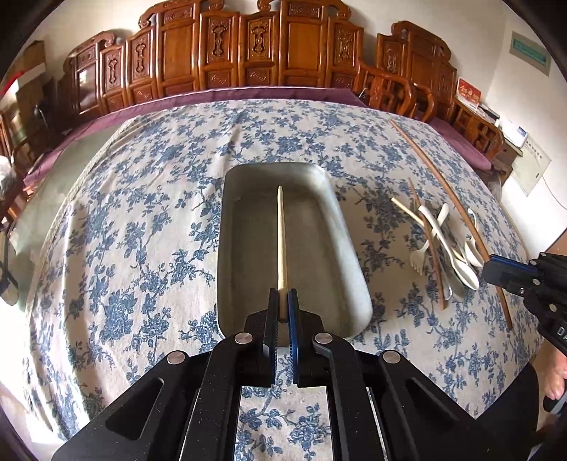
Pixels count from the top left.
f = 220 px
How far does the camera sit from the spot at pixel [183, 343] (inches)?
7 in from the camera.

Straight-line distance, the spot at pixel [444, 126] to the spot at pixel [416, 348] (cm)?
About 138 cm, straight-line.

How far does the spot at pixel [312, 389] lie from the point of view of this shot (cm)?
It's roughly 16 cm from the lens.

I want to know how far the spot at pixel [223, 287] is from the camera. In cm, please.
Looks like 19 cm.

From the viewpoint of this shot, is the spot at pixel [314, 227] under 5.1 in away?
nope

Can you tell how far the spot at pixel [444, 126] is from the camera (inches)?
Estimated at 36 in.

